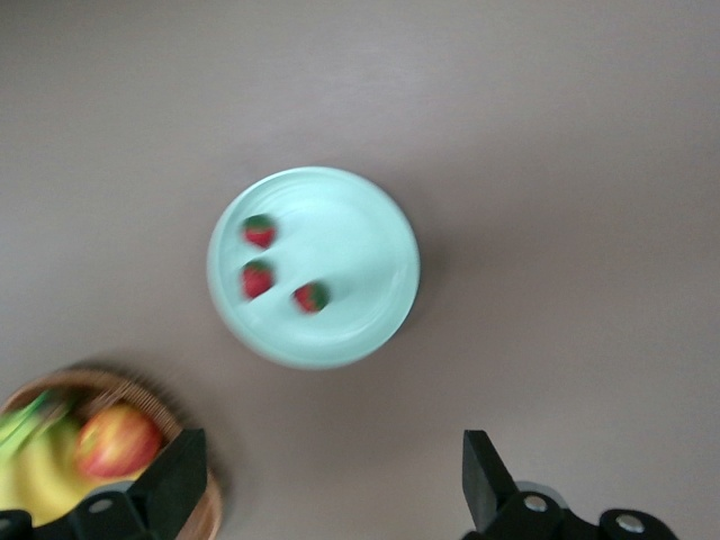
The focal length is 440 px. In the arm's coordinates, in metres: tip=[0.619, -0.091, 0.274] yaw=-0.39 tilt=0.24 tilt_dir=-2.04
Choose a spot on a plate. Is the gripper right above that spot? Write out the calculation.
Plate: at (345, 236)
Spot straight below the gripper: (358, 247)
Offset right in the image ~ -0.011 m
Offset up in the image ~ 0.012 m
Image right, in the arm's axes = (cos(yaw), sin(yaw)) = (cos(-0.39), sin(-0.39)) = (0.925, -0.380)
Image up, in the arm's axes = (-sin(yaw), cos(yaw)) = (0.380, 0.925)
Move = offset right * image right + offset up * image up = -0.011 * (0.925, -0.380) + 0.012 * (0.380, 0.925) = (-0.006, 0.015) m
Target = tip + move = (0.619, -0.091) + (-0.006, 0.015) = (0.613, -0.076) m
Length of the move = sqrt((-0.006)**2 + 0.015**2) = 0.016 m
Lined up (within 0.02 m)? 0.016 < 0.02, so yes
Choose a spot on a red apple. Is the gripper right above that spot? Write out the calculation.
Red apple: at (118, 441)
Spot straight below the gripper: (358, 247)
Offset right in the image ~ -0.242 m
Offset up in the image ~ -0.180 m
Image right, in the arm's axes = (cos(yaw), sin(yaw)) = (cos(-0.39), sin(-0.39)) = (0.925, -0.380)
Image up, in the arm's axes = (-sin(yaw), cos(yaw)) = (0.380, 0.925)
Move = offset right * image right + offset up * image up = -0.242 * (0.925, -0.380) + (-0.180) * (0.380, 0.925) = (-0.292, -0.075) m
Target = tip + move = (0.619, -0.091) + (-0.292, -0.075) = (0.327, -0.166) m
Length of the move = sqrt((-0.292)**2 + (-0.075)**2) = 0.301 m
Lined up (within 0.02 m)? 0.301 >= 0.02, so no
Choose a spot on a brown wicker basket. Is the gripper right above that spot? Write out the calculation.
Brown wicker basket: at (104, 387)
Spot straight below the gripper: (358, 247)
Offset right in the image ~ -0.273 m
Offset up in the image ~ -0.144 m
Image right, in the arm's axes = (cos(yaw), sin(yaw)) = (cos(-0.39), sin(-0.39)) = (0.925, -0.380)
Image up, in the arm's axes = (-sin(yaw), cos(yaw)) = (0.380, 0.925)
Move = offset right * image right + offset up * image up = -0.273 * (0.925, -0.380) + (-0.144) * (0.380, 0.925) = (-0.307, -0.029) m
Target = tip + move = (0.619, -0.091) + (-0.307, -0.029) = (0.312, -0.120) m
Length of the move = sqrt((-0.307)**2 + (-0.029)**2) = 0.308 m
Lined up (within 0.02 m)? 0.308 >= 0.02, so no
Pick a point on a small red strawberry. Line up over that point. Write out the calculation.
Small red strawberry: at (259, 227)
Spot straight below the gripper: (358, 247)
Offset right in the image ~ -0.092 m
Offset up in the image ~ 0.024 m
Image right, in the arm's axes = (cos(yaw), sin(yaw)) = (cos(-0.39), sin(-0.39)) = (0.925, -0.380)
Image up, in the arm's axes = (-sin(yaw), cos(yaw)) = (0.380, 0.925)
Move = offset right * image right + offset up * image up = -0.092 * (0.925, -0.380) + 0.024 * (0.380, 0.925) = (-0.076, 0.057) m
Target = tip + move = (0.619, -0.091) + (-0.076, 0.057) = (0.543, -0.034) m
Length of the move = sqrt((-0.076)**2 + 0.057**2) = 0.095 m
Lined up already (within 0.02 m)? 0.095 >= 0.02, so no
